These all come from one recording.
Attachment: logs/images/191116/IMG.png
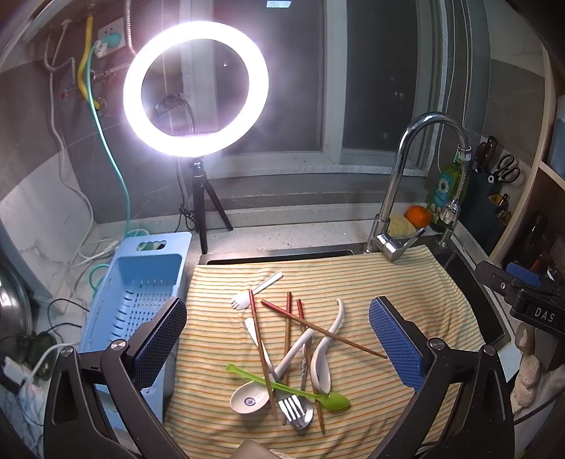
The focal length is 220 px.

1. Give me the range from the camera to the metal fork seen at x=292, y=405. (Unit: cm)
approx. 21.2 cm
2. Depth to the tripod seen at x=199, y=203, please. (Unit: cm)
approx. 43.6 cm
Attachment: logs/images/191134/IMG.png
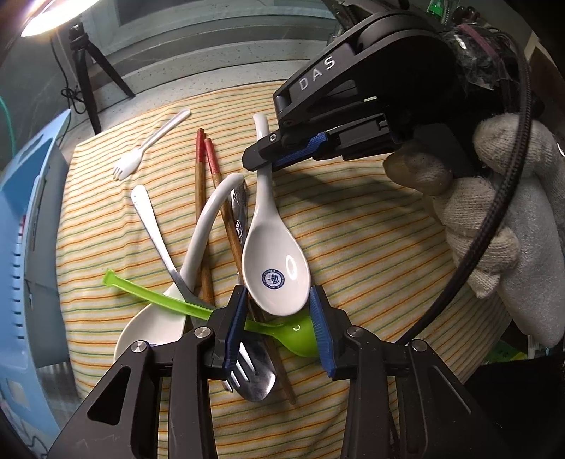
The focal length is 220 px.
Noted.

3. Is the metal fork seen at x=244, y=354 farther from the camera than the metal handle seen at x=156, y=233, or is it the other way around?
the metal handle
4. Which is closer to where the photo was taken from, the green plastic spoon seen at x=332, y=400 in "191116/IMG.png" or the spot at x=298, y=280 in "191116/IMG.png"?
the green plastic spoon seen at x=332, y=400 in "191116/IMG.png"
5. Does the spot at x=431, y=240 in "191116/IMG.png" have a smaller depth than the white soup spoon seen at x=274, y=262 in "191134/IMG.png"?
no
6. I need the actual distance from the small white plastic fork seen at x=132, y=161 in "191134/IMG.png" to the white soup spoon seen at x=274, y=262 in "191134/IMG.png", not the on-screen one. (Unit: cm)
approx. 16.9 cm
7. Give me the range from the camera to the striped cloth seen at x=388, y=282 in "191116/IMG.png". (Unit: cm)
approx. 37.0 cm
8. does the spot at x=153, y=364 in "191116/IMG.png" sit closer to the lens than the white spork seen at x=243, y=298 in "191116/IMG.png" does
yes
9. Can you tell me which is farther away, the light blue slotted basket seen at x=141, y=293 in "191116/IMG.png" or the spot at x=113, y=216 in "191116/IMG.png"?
the spot at x=113, y=216 in "191116/IMG.png"
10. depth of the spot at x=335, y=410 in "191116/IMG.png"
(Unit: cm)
approx. 20.9 cm
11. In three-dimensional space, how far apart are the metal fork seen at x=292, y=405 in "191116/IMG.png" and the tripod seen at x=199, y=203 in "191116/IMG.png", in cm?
approx. 40.5 cm
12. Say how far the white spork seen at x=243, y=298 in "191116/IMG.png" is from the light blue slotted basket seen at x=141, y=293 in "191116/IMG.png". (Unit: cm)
approx. 23.4 cm
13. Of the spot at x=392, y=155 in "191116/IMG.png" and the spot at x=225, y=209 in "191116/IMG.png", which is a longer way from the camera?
the spot at x=392, y=155 in "191116/IMG.png"
